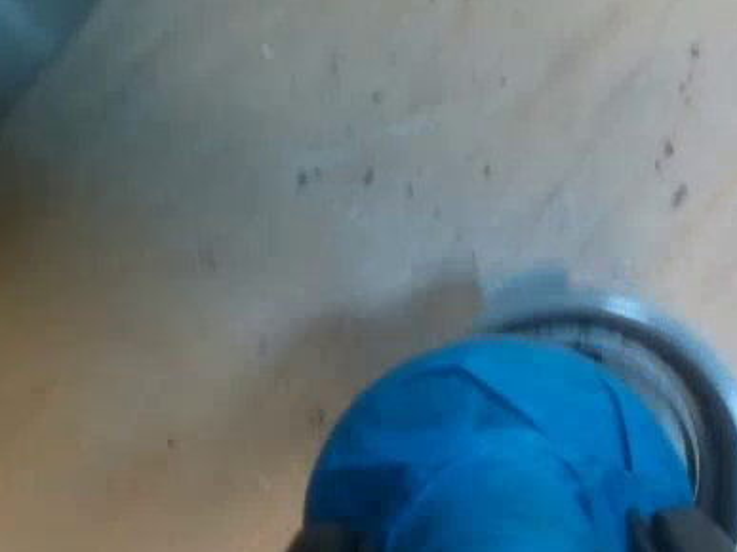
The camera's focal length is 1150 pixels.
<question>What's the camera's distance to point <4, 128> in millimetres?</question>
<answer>205 millimeters</answer>
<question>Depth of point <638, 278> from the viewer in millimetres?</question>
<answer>218 millimeters</answer>
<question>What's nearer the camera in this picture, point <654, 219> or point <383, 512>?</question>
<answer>point <383, 512></answer>
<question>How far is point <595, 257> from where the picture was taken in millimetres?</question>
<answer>218 millimeters</answer>
